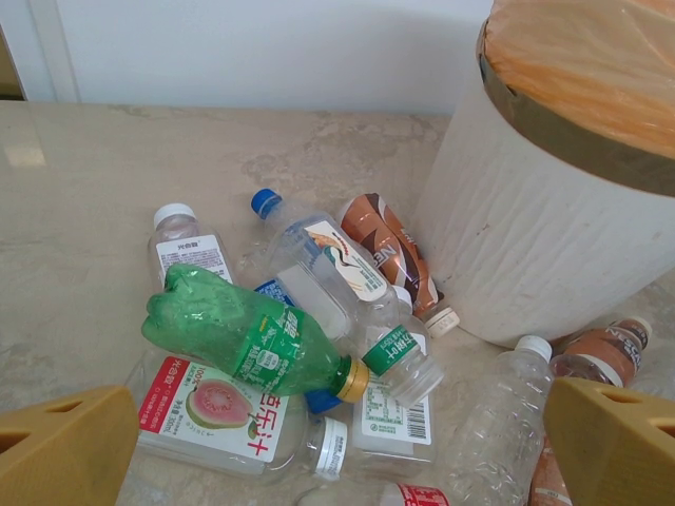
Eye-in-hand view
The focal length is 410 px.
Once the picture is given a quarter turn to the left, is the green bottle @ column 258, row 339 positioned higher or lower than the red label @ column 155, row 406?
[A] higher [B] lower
[A] higher

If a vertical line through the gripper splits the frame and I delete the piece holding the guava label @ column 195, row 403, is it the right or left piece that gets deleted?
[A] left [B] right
[A] left

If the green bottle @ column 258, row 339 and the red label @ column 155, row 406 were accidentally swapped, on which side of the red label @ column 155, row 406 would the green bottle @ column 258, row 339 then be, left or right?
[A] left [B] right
[A] left

